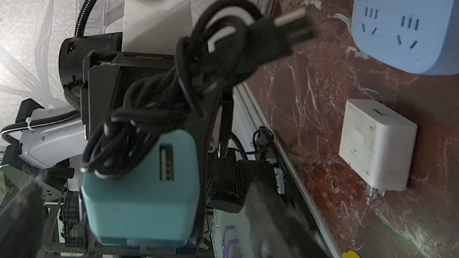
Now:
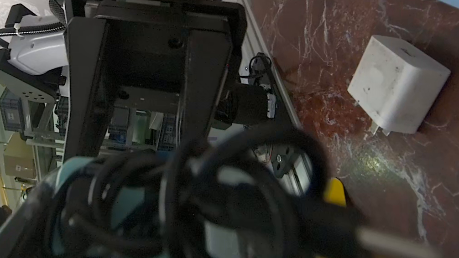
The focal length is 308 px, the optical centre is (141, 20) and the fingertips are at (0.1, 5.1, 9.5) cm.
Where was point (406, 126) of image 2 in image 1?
[396, 183]
